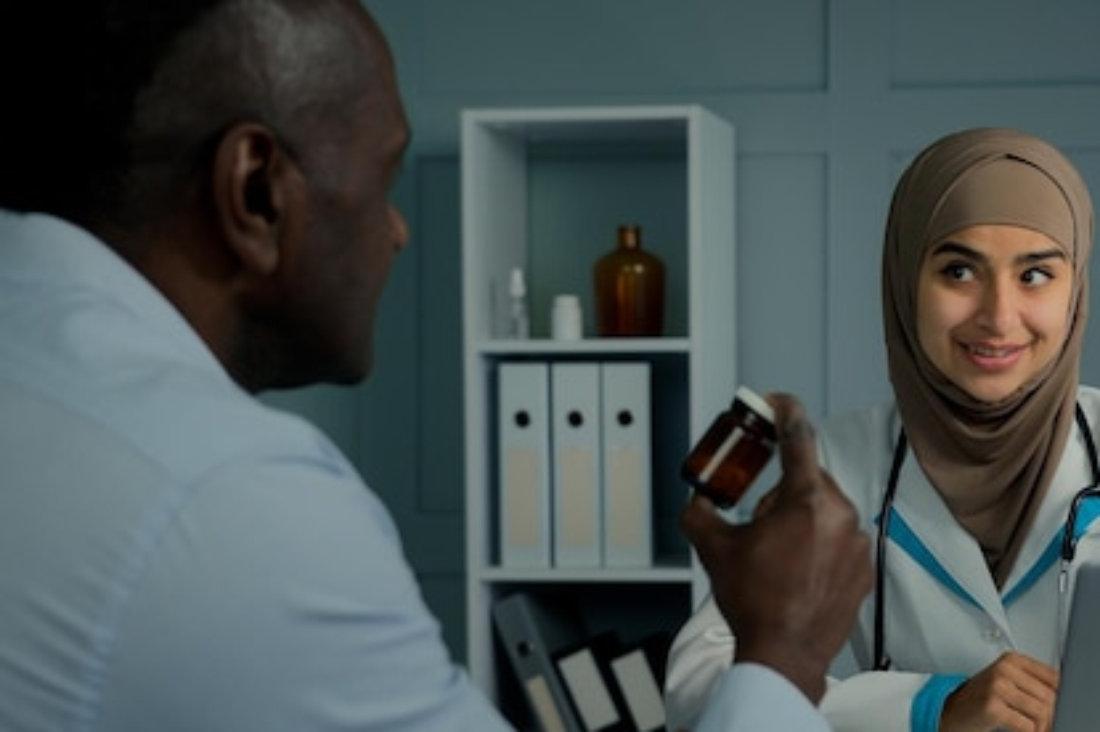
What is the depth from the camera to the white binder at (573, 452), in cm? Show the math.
Edges: (575, 361), (577, 568)
Actual size parallel to the image plane ≈ 38.2 cm
Apparent size = sqrt((577 - 575)^2 + (568 - 361)^2) = 207 px
Focal length ≈ 1870 px
Depth = focal length * actual size / apparent size = 1870 * 38.2 / 207 = 345.1 cm
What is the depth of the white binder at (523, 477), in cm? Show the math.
Edges: (521, 361), (524, 568)
Actual size parallel to the image plane ≈ 38.2 cm
Apparent size = sqrt((524 - 521)^2 + (568 - 361)^2) = 207 px
Depth = focal length * actual size / apparent size = 1870 * 38.2 / 207 = 345.1 cm
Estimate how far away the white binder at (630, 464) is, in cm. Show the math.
Edges: (625, 361), (627, 567)
Actual size parallel to the image plane ≈ 37.7 cm
Apparent size = sqrt((627 - 625)^2 + (567 - 361)^2) = 206 px
Depth = focal length * actual size / apparent size = 1870 * 37.7 / 206 = 342.2 cm
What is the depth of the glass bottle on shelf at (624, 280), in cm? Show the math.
Edges: (629, 224), (628, 337)
Actual size parallel to the image plane ≈ 21.5 cm
Apparent size = sqrt((629 - 628)^2 + (337 - 224)^2) = 113 px
Depth = focal length * actual size / apparent size = 1870 * 21.5 / 113 = 355.8 cm
